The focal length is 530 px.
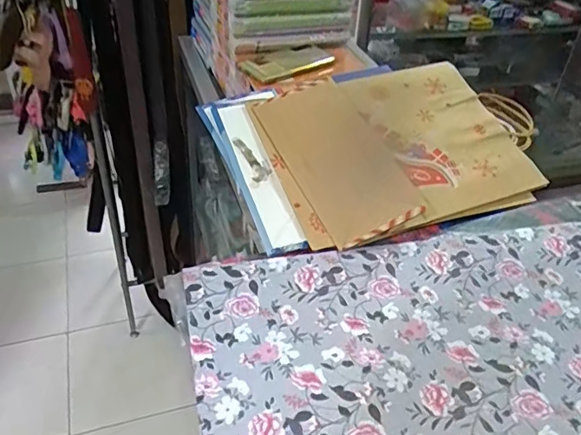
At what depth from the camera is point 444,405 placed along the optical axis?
0.471 m

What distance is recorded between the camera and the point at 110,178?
6.704 feet

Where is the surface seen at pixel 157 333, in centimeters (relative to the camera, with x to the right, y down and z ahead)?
(-44.8, 39.0, 179.6)

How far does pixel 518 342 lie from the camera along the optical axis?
1.742 ft

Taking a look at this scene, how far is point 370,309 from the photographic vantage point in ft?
1.824

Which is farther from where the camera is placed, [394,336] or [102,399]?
[102,399]

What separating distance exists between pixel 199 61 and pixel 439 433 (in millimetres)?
923

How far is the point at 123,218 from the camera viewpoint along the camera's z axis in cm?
186.6

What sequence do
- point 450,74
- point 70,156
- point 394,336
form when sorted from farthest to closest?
point 70,156, point 450,74, point 394,336

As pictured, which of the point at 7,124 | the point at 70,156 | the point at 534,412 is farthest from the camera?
the point at 7,124

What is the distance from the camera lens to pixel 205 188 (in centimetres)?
131.5

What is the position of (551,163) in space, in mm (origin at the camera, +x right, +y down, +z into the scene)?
(1223, -254, 2504)

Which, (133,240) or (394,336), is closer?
(394,336)

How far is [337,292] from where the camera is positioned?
22.38 inches

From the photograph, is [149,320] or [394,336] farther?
[149,320]

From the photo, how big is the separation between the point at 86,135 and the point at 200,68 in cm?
97.0

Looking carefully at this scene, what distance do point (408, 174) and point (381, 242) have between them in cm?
10.6

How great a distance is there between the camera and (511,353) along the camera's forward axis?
20.49 inches

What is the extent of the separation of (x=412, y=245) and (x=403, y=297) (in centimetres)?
7.7

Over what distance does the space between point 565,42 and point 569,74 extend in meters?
0.162

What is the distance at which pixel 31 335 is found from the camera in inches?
69.91

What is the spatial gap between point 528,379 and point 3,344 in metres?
1.726

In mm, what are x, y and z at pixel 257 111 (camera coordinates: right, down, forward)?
(-45, -142, 715)
